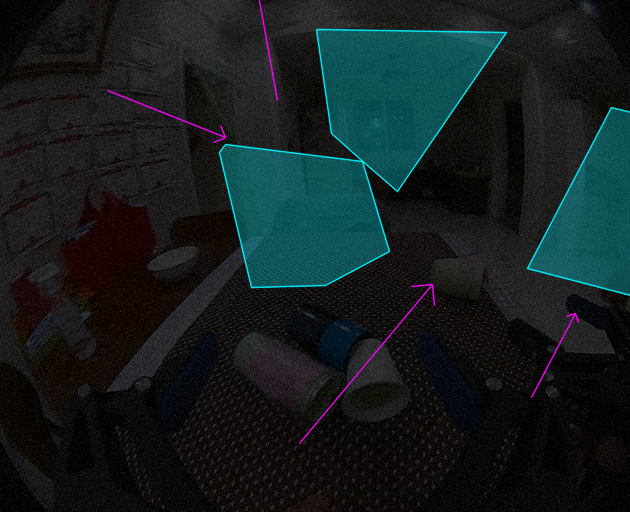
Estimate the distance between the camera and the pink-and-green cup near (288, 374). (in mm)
234
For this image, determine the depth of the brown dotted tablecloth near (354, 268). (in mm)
574
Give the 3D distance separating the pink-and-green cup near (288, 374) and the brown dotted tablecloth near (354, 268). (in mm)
375
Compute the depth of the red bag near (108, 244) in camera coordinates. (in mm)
625
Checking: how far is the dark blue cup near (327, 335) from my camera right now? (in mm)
292
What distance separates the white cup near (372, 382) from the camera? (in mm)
212
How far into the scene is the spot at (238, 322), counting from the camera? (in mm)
422
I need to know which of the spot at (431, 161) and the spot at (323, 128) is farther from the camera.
spot at (431, 161)
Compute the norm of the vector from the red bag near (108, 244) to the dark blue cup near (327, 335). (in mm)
842
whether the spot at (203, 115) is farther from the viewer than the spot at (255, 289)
yes
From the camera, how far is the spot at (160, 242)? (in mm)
1154
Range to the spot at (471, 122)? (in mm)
3166
